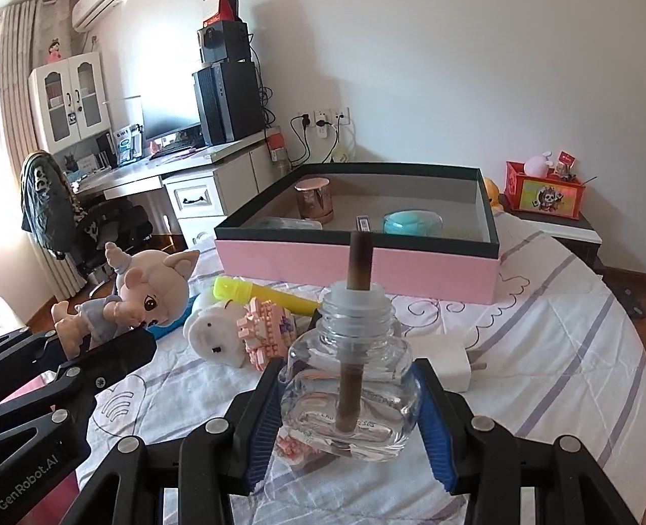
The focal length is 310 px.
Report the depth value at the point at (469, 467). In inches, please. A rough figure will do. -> 2 inches
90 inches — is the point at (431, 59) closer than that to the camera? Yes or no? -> Yes
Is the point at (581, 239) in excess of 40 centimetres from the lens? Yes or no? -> Yes
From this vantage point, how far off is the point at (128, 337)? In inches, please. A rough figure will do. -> 5 inches
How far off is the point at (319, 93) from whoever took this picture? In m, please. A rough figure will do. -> 1.34 metres
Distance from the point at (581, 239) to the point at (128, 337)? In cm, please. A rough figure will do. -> 132 centimetres
